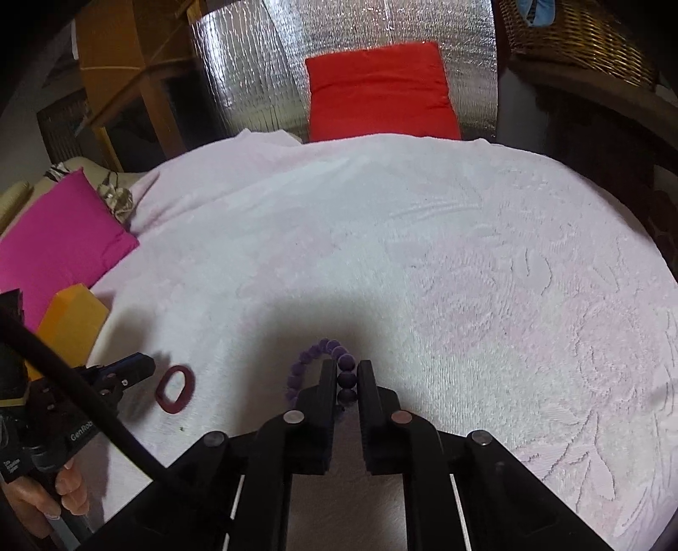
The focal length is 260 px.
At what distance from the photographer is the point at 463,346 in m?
0.16

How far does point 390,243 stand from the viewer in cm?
23.2

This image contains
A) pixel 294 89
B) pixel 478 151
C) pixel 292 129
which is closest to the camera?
pixel 478 151

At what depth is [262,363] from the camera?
17.6 cm

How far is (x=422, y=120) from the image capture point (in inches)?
20.43

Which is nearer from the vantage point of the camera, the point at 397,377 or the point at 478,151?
the point at 397,377

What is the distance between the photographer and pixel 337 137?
0.56 meters

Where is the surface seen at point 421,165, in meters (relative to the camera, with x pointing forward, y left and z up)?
(0.352, -0.122, 0.206)

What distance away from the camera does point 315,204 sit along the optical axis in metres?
0.31

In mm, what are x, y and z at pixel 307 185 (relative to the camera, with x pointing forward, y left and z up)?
(361, 53, 169)

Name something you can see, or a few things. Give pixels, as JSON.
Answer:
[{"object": "purple beaded bracelet", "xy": [322, 360]}]

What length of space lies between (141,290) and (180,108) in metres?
0.78

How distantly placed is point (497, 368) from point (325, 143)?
0.51 metres

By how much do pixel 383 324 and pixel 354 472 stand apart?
100mm

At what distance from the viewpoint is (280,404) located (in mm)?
153

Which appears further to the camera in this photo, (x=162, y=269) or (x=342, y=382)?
(x=162, y=269)

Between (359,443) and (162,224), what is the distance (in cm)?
55.1

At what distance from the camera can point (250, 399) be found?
15.8 centimetres
